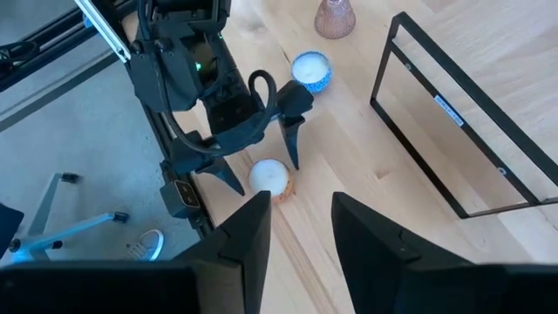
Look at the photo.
Would you say the blue candle @ (310,70) is behind point (120,135), depth-wise, from the camera's view?
no
Where along the depth axis is point (52,202), counting from the camera? Tell me briefly.
It's 1441 mm away.
Less than 600 mm from the camera: is that where point (394,77) is?
yes
2000 mm — is point (76,105) closer than that to the camera?
yes
